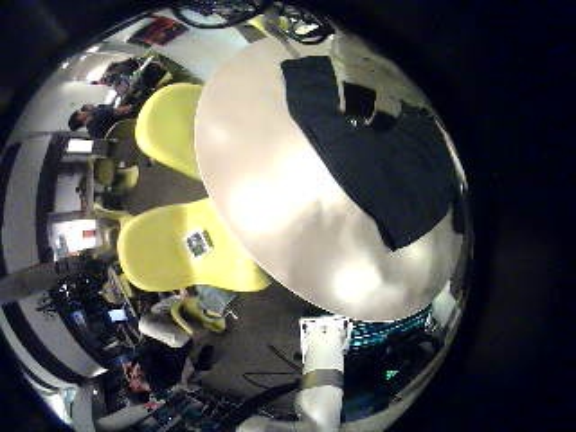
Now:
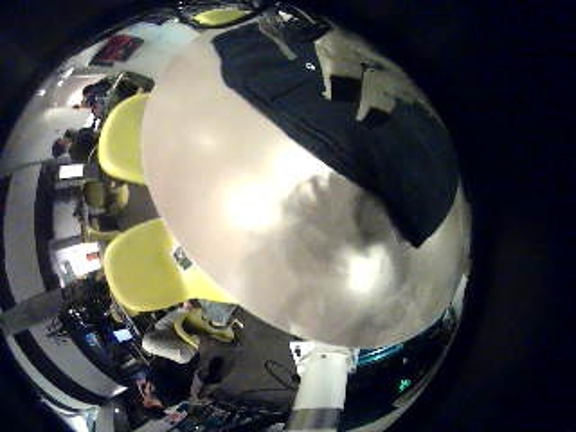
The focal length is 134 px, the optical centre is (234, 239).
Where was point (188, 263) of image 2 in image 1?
[200, 251]
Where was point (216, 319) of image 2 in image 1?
[212, 308]
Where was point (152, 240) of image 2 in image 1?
[167, 224]
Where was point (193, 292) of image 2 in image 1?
[202, 278]
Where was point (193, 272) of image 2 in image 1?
[205, 259]
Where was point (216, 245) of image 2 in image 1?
[266, 233]
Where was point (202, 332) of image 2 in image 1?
[197, 319]
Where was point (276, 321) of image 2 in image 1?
[300, 292]
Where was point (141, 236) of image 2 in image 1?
[159, 219]
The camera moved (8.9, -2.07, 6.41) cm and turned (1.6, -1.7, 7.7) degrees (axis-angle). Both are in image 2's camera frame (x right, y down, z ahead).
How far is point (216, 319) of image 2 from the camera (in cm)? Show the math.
Same point in image 1: (212, 308)
Lens distortion: too large to triangulate
Depth by eye ≈ 115.1 cm
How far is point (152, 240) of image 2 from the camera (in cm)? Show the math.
Same point in image 1: (167, 224)
Lens distortion: too large to triangulate
Depth by eye ≈ 65.9 cm
